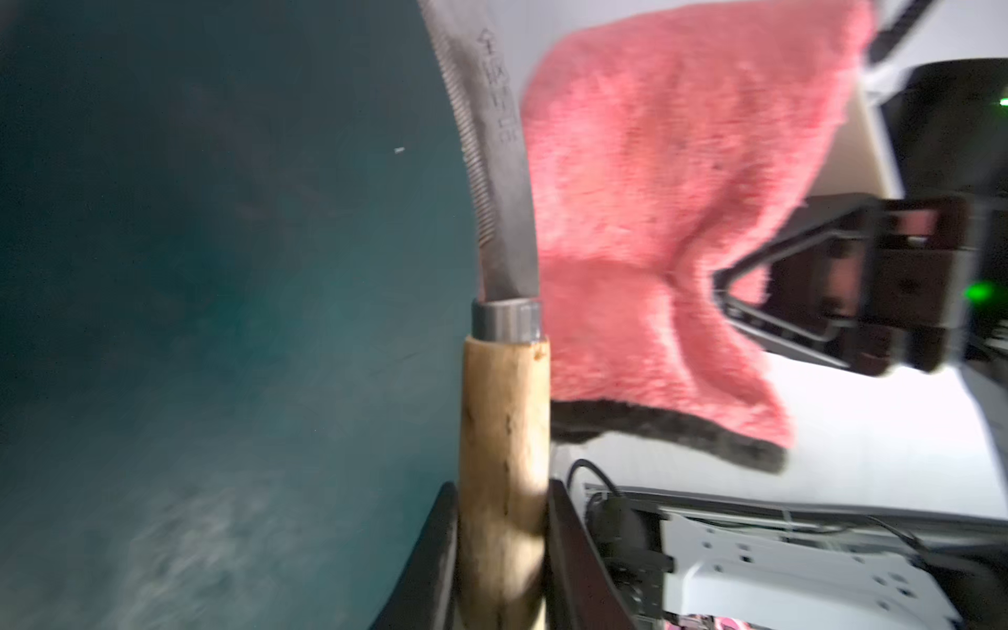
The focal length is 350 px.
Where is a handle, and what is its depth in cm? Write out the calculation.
Location: (502, 536)
Edge pixels: (459, 483), (547, 485)
Apparent span = √((547 − 459)² + (485 − 483)²) = 88 px
True span ≈ 1.7 cm
Distance = focal length × true span / apparent span = 350 × 1.7 / 88 = 6.8 cm
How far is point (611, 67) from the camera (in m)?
0.125
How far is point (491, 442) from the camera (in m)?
0.065
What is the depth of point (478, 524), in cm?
6.5
